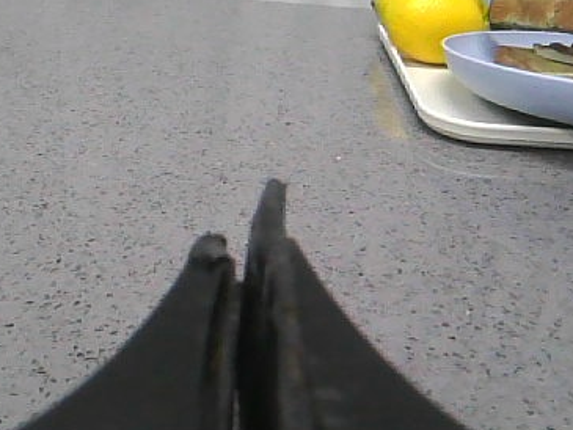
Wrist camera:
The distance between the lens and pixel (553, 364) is 27.3 centimetres.
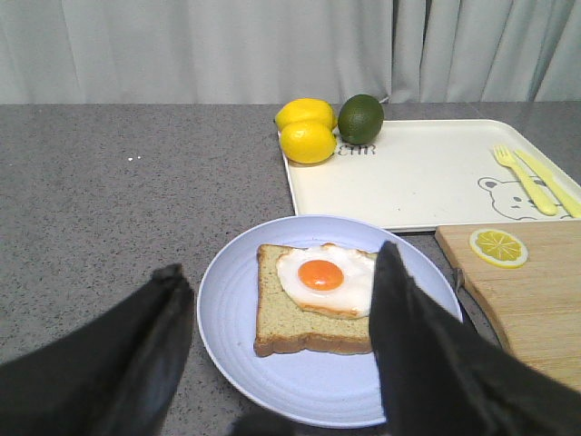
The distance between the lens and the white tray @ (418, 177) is 60.0 centimetres.
